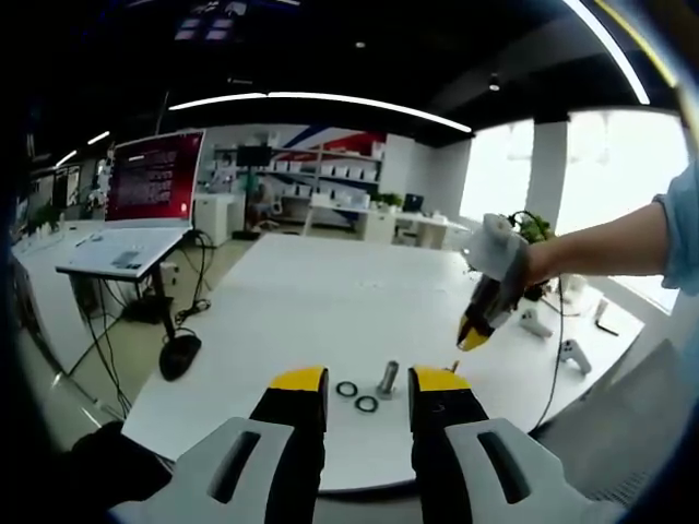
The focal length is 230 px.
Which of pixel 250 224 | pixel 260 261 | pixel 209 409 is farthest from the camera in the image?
pixel 250 224

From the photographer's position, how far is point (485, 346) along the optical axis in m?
0.49

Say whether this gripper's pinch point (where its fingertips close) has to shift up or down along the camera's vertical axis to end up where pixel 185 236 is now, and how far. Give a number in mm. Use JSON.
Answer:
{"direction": "up", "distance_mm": 120}

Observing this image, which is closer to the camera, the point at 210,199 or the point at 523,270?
the point at 523,270

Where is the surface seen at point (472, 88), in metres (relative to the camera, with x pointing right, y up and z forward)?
(1.614, 2.611, 2.376)

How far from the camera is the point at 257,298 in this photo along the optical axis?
56.1 cm

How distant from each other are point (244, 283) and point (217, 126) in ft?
19.22

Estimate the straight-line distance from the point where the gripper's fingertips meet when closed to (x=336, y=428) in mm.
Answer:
229

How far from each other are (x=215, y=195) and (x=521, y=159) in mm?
4668

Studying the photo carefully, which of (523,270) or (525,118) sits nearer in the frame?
(523,270)

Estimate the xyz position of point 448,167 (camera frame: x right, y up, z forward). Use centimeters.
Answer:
(191.4, 220.6, 461.0)

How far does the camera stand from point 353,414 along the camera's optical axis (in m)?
0.29

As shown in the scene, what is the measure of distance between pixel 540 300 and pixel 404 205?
10.425 feet

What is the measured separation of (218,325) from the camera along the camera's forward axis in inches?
16.58

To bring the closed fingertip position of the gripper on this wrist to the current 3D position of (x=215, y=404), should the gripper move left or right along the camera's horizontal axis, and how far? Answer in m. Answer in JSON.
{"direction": "left", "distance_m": 0.217}

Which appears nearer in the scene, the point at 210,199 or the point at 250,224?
the point at 210,199

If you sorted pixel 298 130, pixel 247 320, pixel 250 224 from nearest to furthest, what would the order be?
pixel 247 320 < pixel 250 224 < pixel 298 130

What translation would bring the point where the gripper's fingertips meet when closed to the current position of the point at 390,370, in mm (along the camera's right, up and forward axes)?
(44, -105, 195)

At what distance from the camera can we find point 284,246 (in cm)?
102.6

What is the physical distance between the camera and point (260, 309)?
20.39 inches

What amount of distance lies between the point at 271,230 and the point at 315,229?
2.872 ft

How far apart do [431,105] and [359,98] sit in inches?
52.50

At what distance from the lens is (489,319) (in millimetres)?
283

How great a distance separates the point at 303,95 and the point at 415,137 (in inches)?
119.30

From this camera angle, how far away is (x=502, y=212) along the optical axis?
2887 mm

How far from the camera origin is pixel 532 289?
2.721ft

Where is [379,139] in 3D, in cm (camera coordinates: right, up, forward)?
(40.1, 304.7, 496.7)
